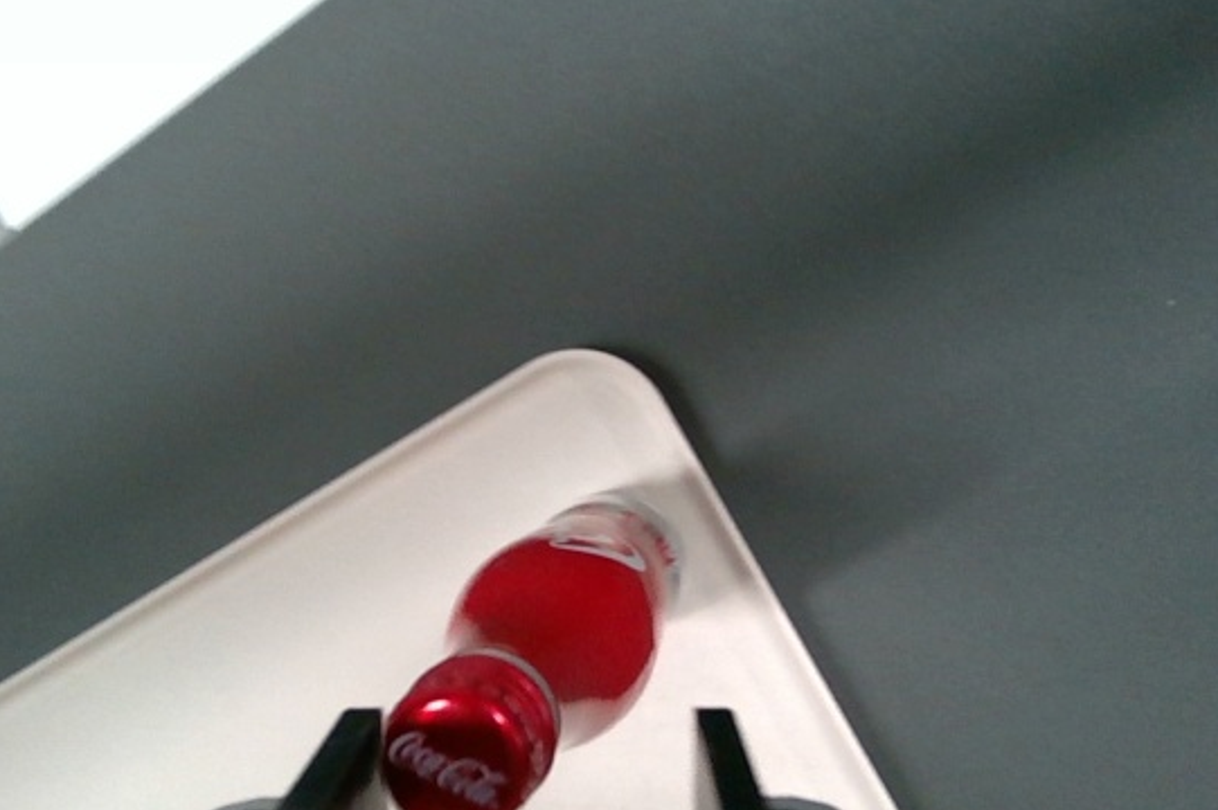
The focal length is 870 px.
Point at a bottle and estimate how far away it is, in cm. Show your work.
Position in the image: (554, 628)
Opposite edges: (462, 595), (599, 732)
Size in pixels = sqrt((599 - 462)**2 + (732 - 595)**2) = 194 px
Real size ~ 4.1 cm
Distance from the camera = focal length * real size / size in pixels = 870 * 4.1 / 194 = 18.4 cm
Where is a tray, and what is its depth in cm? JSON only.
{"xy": [190, 707], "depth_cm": 35.1}
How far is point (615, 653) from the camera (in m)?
0.18
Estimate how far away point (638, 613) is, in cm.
19.8
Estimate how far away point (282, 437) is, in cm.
34.1
